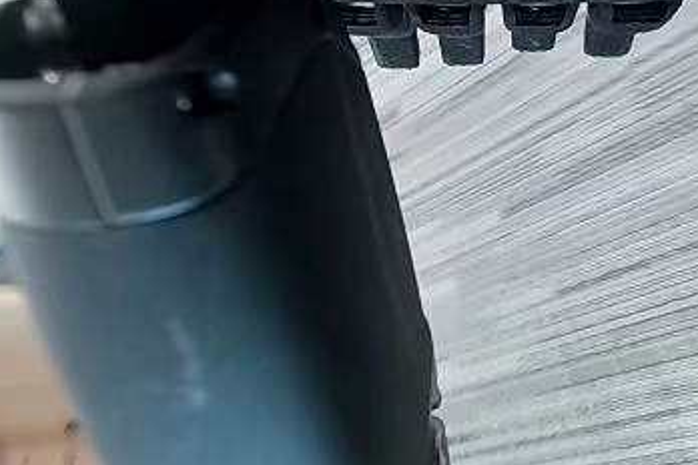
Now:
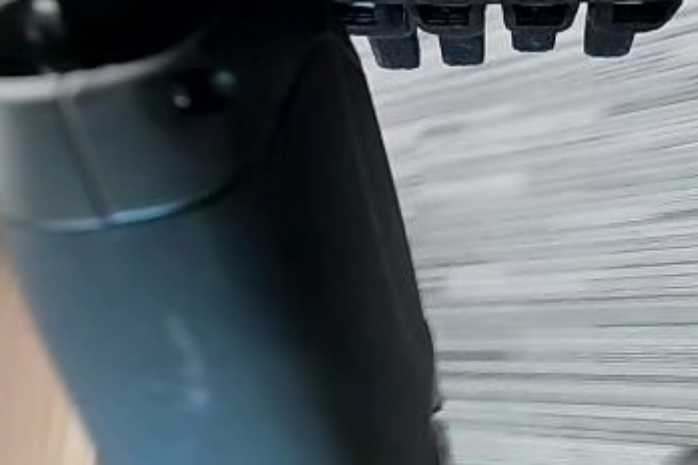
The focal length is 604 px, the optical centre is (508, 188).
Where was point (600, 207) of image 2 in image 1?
[528, 297]
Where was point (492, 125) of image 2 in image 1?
[437, 241]
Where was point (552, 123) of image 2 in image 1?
[480, 231]
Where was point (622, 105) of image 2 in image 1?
[528, 207]
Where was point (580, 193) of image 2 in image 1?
[511, 287]
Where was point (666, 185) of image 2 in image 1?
[572, 269]
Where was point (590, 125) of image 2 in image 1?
[508, 228]
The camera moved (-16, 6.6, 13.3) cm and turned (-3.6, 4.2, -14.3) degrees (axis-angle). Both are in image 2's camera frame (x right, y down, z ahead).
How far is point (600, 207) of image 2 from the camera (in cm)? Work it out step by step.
In image 1: (528, 297)
Lens distortion: small
Corrected for the turn = (528, 297) rotated by (3.6, -4.2, 14.3) degrees = (462, 255)
Parallax in x = 462 − 600 = -138 px
Pixels from centre = 462 − 508 = -46 px
Depth = (focal length × move right − pixels from centre × move ahead) / parallax = (604 × (-16) − (-46) × 13.3) / (-138) = (-9664 − (-611.8)) / (-138) = -9052.2 / (-138) = 65.6 cm
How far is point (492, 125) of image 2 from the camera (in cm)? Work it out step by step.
In image 1: (437, 241)
Lens distortion: small
Corrected for the turn = (437, 241) rotated by (3.6, -4.2, 14.3) degrees = (386, 179)
Parallax in x = 386 − 492 = -106 px
Pixels from centre = 386 − 508 = -122 px
Depth = (focal length × move right − pixels from centre × move ahead) / parallax = (604 × (-16) − (-122) × 13.3) / (-106) = (-9664 − (-1622.6)) / (-106) = -8041.4 / (-106) = 75.9 cm
